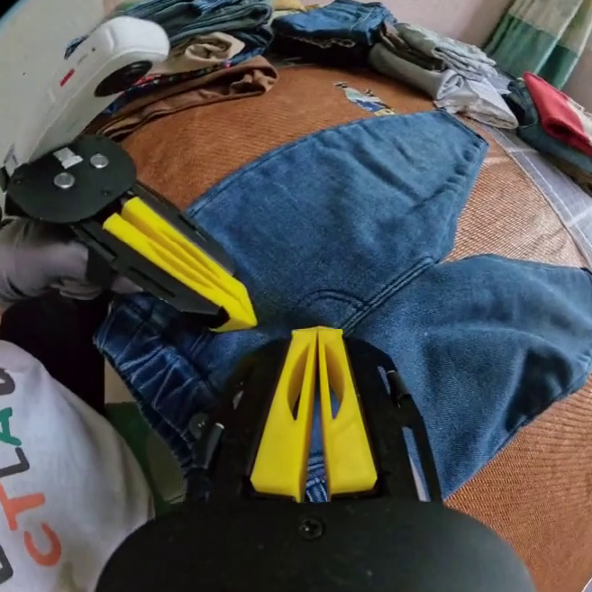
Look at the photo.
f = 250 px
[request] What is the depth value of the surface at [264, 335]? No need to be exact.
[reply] 22 cm
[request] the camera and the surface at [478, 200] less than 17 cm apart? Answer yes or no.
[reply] No
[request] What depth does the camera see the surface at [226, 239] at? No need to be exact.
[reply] 25 cm
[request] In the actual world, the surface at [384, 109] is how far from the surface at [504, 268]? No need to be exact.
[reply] 38 cm
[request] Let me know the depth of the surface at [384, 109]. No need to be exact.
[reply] 41 cm
